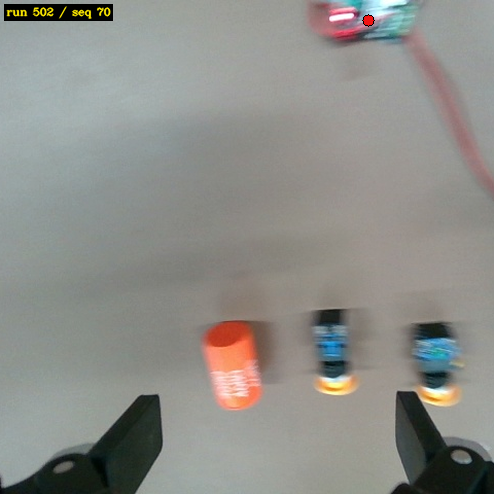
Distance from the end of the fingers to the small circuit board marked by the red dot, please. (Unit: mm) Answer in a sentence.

Measured at the fingertips, my distance to the small circuit board marked by the red dot is 262 mm.

